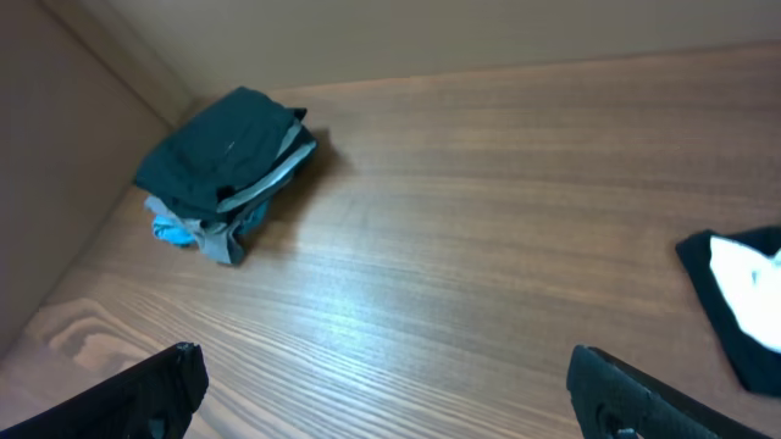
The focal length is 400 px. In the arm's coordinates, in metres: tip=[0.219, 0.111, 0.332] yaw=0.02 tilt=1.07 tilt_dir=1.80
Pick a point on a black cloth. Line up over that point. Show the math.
Black cloth: at (754, 361)
Where the gripper would land: below the image
Gap right in the image: about 0.201 m
Gap up in the image: about 0.066 m
Image right, in the arm's axes = (cos(yaw), sin(yaw)) = (cos(0.02), sin(0.02)) = (1.000, 0.020)
Image up, in the arm's axes = (-sin(yaw), cos(yaw)) = (-0.020, 1.000)
Move = gap right * image right + gap up * image up = 0.201 * (1.000, 0.020) + 0.066 * (-0.020, 1.000) = (0.200, 0.070) m
New position = tip + move = (0.219, 0.111) + (0.200, 0.070) = (0.419, 0.181) m
Length of the move = sqrt(0.200^2 + 0.070^2) = 0.212 m
Lined up before the move (within 0.02 m)? 0.212 >= 0.02, so no
